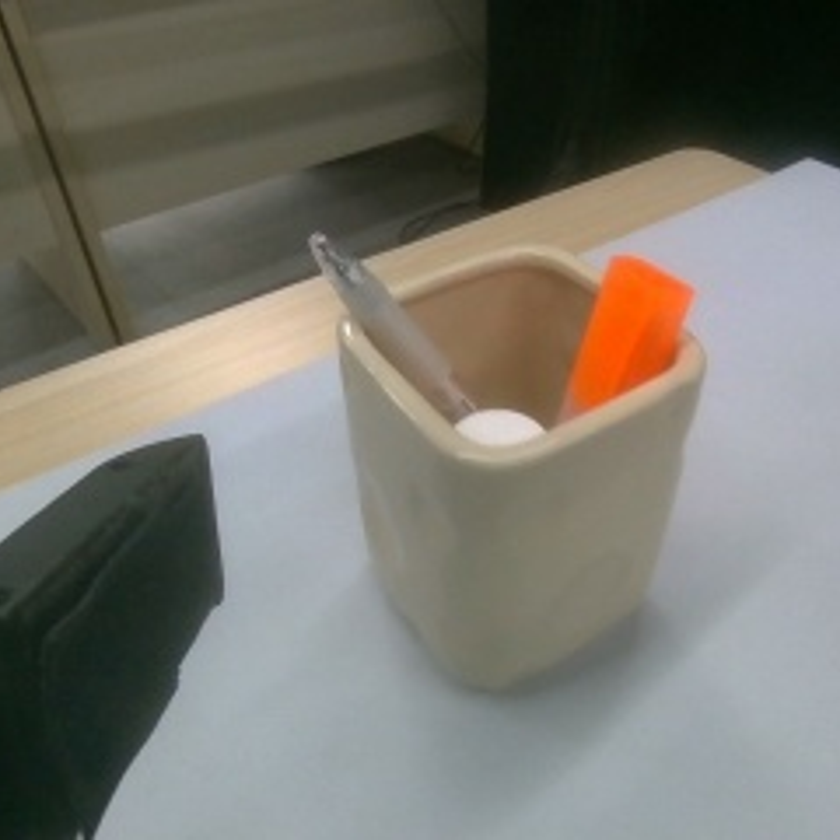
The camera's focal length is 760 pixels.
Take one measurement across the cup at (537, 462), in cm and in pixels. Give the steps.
Real span ≈ 12.4 cm
Endpoints: (497, 253), (574, 648)
Span in pixels = √((574 - 497)² + (648 - 253)²) = 402 px
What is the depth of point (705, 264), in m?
0.439
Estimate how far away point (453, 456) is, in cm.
16.7
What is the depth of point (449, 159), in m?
2.138
